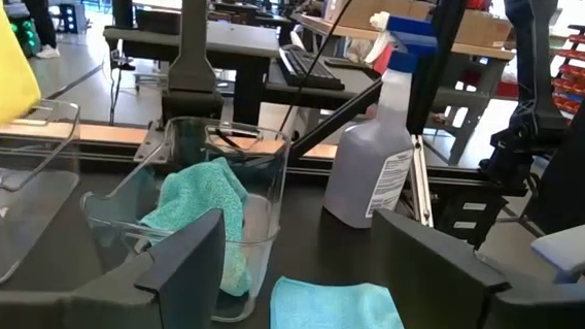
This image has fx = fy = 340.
Prompt: Tool tip moves 12 cm along its heading. Still short of the teal towel at column 201, row 189 afterwards?
[A] No [B] Yes
Response: B

Prompt: sideways offset the teal towel at column 201, row 189 vs gripper
[A] right 8.7 cm [B] left 8.7 cm
Response: B

